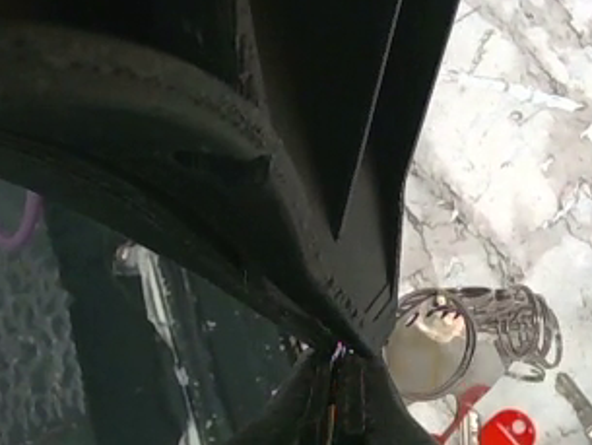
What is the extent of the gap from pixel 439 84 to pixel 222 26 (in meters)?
0.347

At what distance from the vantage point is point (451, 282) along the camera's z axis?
0.367 m

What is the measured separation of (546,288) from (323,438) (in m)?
0.273

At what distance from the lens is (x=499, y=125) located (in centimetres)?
37.8

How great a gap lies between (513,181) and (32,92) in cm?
34.0

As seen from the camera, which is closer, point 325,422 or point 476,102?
point 325,422

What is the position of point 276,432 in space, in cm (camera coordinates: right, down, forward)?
(-0.2, 2.7, 9.7)

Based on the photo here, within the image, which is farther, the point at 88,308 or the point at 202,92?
the point at 88,308

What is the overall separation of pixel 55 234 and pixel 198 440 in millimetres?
163

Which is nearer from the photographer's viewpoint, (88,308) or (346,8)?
(346,8)

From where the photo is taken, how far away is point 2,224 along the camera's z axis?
1.647 feet

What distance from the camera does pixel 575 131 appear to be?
0.360 meters

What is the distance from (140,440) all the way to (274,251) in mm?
351

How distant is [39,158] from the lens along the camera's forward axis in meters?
0.080

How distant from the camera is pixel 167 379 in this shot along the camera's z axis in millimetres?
421

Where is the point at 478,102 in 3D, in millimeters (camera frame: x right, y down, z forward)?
(93, -61, 386)

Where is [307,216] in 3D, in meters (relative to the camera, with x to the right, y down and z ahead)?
(0.002, -0.001, 0.094)

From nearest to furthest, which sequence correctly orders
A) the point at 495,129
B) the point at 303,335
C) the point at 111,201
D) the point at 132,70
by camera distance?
the point at 132,70 < the point at 111,201 < the point at 303,335 < the point at 495,129

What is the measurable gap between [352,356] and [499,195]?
10.06 inches

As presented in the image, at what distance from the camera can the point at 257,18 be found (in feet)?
0.292

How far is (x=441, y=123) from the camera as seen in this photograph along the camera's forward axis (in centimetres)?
39.2

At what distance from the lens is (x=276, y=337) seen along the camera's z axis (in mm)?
401

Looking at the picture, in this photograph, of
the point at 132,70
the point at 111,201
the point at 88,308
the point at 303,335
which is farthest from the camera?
the point at 88,308
